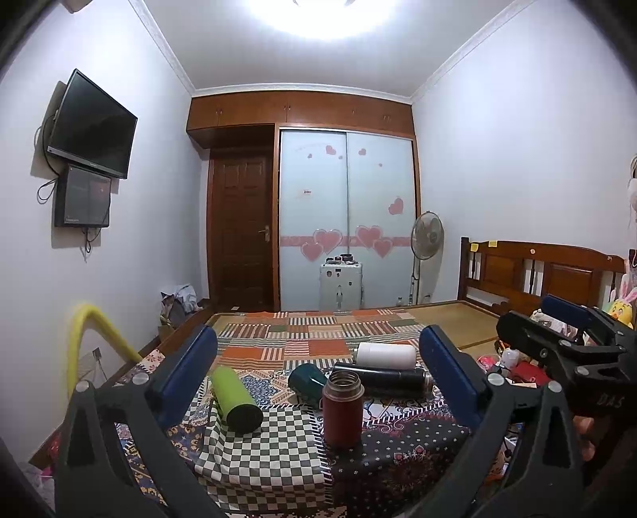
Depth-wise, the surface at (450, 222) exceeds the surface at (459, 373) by 1881 millimeters.
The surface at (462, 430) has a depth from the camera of 281 millimeters.
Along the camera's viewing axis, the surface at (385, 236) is 2491 millimeters out.
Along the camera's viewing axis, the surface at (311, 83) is 2192 millimeters out.
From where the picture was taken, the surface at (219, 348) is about 1028 millimeters away.
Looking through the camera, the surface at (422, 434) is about 297 millimeters away.
